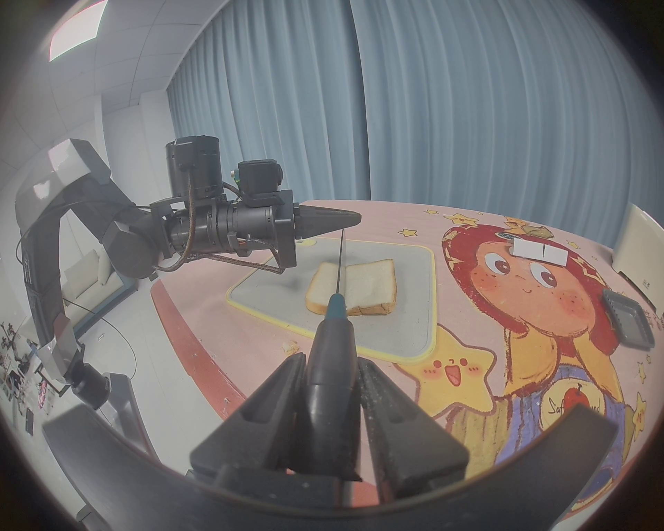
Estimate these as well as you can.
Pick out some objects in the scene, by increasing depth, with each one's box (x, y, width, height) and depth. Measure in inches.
- gray cutting board: [227, 237, 209, 127], 5.7 in
- bread slice: [305, 259, 92, 57], 7.3 in

